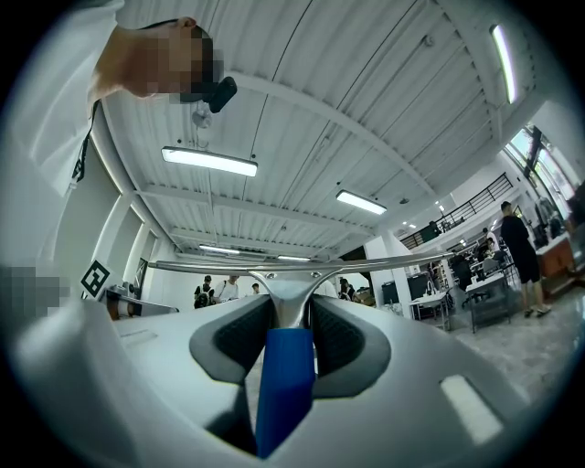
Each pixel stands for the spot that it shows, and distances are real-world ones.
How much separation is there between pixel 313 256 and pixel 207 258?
154.29 inches

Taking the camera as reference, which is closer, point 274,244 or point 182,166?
point 182,166

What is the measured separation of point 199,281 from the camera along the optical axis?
4.304 m

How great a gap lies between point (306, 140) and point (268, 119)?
0.530 m

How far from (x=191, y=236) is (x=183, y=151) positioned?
3.002 meters

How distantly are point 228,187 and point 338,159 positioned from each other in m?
1.828

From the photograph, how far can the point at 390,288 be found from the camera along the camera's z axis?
2.938 m

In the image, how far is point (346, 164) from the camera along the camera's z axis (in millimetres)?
1897

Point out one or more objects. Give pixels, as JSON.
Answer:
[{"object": "blade", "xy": [273, 267]}, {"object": "blue handle", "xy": [285, 385]}]

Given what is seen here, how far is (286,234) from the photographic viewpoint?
12.856 feet

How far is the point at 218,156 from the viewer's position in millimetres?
1335

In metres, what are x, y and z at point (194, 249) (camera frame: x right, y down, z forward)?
(-3.840, 0.787, 4.665)

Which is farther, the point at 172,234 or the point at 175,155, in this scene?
the point at 172,234

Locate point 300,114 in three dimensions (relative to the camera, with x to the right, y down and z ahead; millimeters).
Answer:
(76, -1271, 1268)

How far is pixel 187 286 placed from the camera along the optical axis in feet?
13.303

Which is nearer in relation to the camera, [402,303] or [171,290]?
[402,303]

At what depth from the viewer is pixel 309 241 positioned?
4.439 metres

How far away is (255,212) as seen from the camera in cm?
254.2
